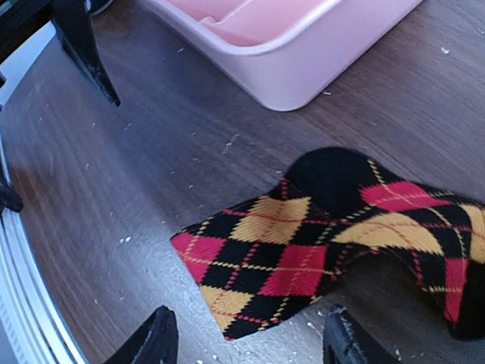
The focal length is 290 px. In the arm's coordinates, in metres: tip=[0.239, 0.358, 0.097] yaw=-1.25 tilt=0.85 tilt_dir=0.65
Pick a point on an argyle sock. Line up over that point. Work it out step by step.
Argyle sock: pixel (269, 254)
Spot straight below the gripper: (290, 303)
Gap right in the picture ≈ -0.009 m
Gap up in the picture ≈ 0.029 m
Picture right, in the arm's axes = (cos(yaw), sin(yaw)) = (cos(-1.25), sin(-1.25)) = (0.315, -0.949)
Picture up, in the arm's axes = (-sin(yaw), cos(yaw)) = (0.949, 0.315)
Move = gap right × picture right + gap up × picture up = -0.009 × (0.315, -0.949) + 0.029 × (0.949, 0.315) = (0.025, 0.018) m
New position = tip + move = (0.239, 0.358) + (0.025, 0.018) = (0.264, 0.376) m
Length of the move = √(0.025² + 0.018²) = 0.031 m
Lined up to begin with (within 0.02 m)? 0.031 ≥ 0.02, so no
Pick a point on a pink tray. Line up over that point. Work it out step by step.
Pink tray: pixel (320, 17)
Spot straight below the gripper: (290, 303)
Gap right in the picture ≈ 0.041 m
Gap up in the picture ≈ 0.136 m
Picture right, in the arm's axes = (cos(yaw), sin(yaw)) = (cos(-1.25), sin(-1.25)) = (0.315, -0.949)
Picture up, in the arm's axes = (-sin(yaw), cos(yaw)) = (0.949, 0.315)
Move = gap right × picture right + gap up × picture up = 0.041 × (0.315, -0.949) + 0.136 × (0.949, 0.315) = (0.142, 0.004) m
New position = tip + move = (0.239, 0.358) + (0.142, 0.004) = (0.381, 0.362) m
Length of the move = √(0.142² + 0.004²) = 0.142 m
Lined up to begin with (within 0.02 m)? 0.142 ≥ 0.02, so no
